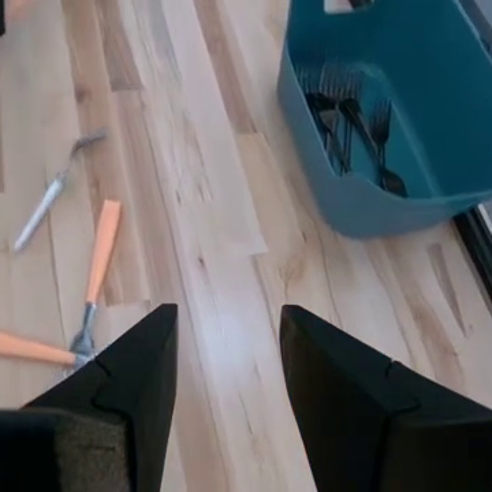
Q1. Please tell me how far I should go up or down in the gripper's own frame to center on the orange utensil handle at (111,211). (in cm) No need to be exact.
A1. 7 cm down

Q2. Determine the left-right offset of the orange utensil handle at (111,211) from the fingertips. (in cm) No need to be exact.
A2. 9 cm left

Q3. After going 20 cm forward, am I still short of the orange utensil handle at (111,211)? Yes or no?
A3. yes

